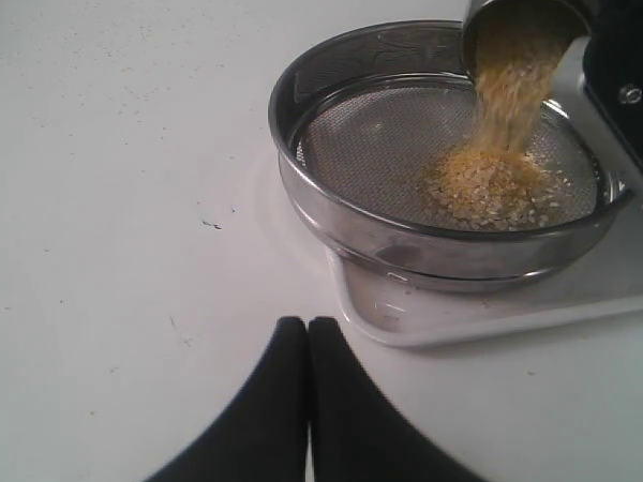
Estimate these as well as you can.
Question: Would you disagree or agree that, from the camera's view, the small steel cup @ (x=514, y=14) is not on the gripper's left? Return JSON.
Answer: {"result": "agree"}

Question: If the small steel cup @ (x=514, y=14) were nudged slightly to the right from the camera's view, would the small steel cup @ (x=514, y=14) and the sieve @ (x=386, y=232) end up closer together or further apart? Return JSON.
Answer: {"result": "further apart"}

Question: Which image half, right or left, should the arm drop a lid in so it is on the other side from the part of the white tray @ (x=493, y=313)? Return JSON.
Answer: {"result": "left"}

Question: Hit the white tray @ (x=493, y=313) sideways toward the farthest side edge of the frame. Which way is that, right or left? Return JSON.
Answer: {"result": "left"}

